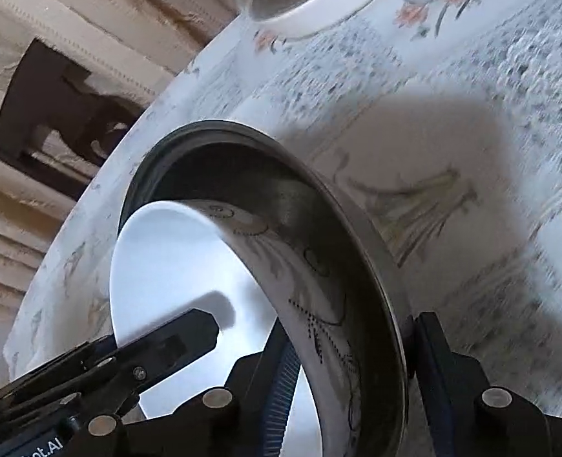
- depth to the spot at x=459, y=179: 154 millimetres
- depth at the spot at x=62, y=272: 514 millimetres
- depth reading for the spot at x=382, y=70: 209 millimetres
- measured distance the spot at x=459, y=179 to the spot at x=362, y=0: 165 millimetres
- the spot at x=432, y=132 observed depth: 172 millimetres
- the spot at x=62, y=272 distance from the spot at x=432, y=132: 530 millimetres
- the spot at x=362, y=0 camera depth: 241 millimetres
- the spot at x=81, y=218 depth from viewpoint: 502 millimetres
